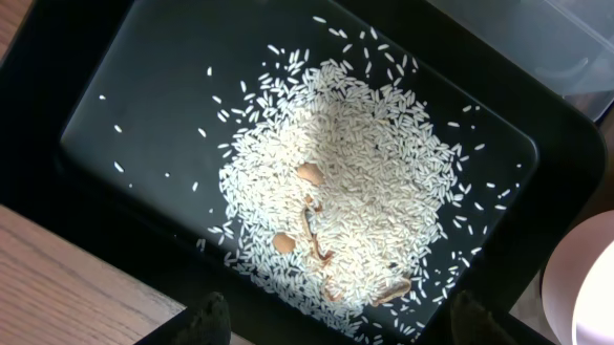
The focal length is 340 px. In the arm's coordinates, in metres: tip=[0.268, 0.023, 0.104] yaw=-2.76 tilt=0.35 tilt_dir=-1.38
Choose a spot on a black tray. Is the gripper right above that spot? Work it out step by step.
Black tray: pixel (105, 94)
Where the gripper would land: (324, 225)
Gap right in the image ≈ -0.125 m
Gap up in the image ≈ 0.075 m
Image right, in the arm's axes = (cos(yaw), sin(yaw)) = (cos(-2.76), sin(-2.76)) = (-0.928, -0.372)
Image up, in the arm's axes = (-sin(yaw), cos(yaw)) = (0.372, -0.928)
Move = gap right * image right + gap up * image up = -0.125 * (-0.928, -0.372) + 0.075 * (0.372, -0.928) = (0.144, -0.023) m
New position = tip + move = (0.268, 0.023) + (0.144, -0.023) = (0.412, 0.000) m
Length of the move = sqrt(0.144^2 + (-0.023)^2) = 0.146 m
Lined up (within 0.02 m)? 0.146 >= 0.02, so no
